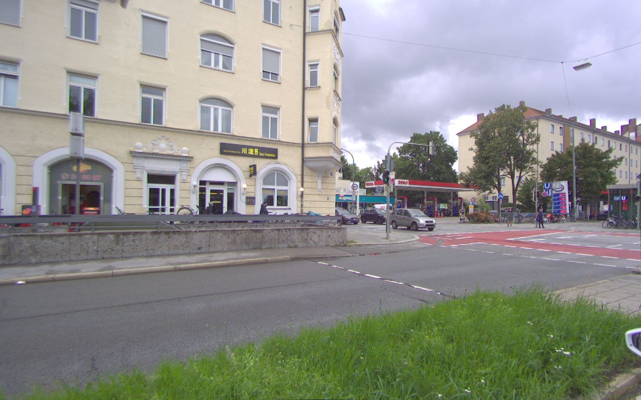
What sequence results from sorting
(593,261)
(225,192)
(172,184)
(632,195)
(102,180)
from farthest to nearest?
(632,195)
(225,192)
(172,184)
(102,180)
(593,261)

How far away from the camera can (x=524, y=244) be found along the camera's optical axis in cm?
1361

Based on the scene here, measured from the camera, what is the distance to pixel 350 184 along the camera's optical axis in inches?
2087

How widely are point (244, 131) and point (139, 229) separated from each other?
36.7 ft

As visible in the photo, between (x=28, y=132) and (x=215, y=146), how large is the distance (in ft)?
26.4

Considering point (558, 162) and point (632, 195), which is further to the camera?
point (558, 162)

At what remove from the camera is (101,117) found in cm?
1575

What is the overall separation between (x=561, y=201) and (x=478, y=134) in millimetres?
13026

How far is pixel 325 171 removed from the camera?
73.3ft

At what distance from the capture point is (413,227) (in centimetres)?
2331

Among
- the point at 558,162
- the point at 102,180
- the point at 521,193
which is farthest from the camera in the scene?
the point at 521,193

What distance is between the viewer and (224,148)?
18.8m

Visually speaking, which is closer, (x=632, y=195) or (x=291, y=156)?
(x=291, y=156)

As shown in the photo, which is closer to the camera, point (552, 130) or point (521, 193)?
point (521, 193)

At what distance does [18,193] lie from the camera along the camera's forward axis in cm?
1430

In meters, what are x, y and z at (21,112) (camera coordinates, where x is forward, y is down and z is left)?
(14.34, -3.76, 13.16)

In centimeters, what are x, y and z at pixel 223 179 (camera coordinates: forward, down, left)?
(1936, -131, 585)

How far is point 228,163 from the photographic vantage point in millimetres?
18944

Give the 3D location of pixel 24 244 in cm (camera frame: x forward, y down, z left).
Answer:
(811, 100, 737)

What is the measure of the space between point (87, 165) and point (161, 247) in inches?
375

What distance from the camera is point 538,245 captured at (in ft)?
43.4

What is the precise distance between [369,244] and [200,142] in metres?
11.2

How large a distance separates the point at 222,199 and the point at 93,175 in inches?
249
